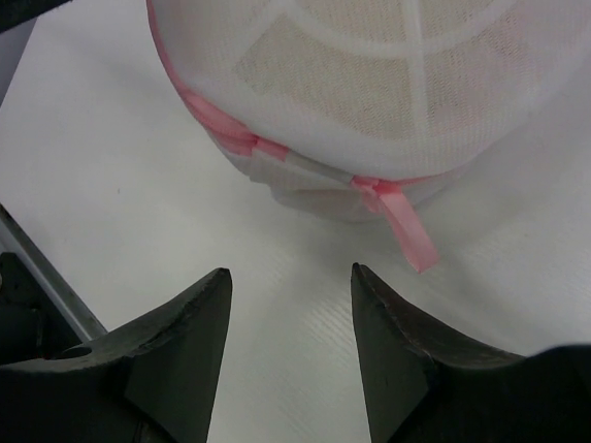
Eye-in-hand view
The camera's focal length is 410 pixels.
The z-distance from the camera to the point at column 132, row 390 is 6.5cm.
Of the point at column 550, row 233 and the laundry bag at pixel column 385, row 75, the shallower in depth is the laundry bag at pixel column 385, row 75.
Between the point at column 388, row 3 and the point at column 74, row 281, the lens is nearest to the point at column 388, row 3.
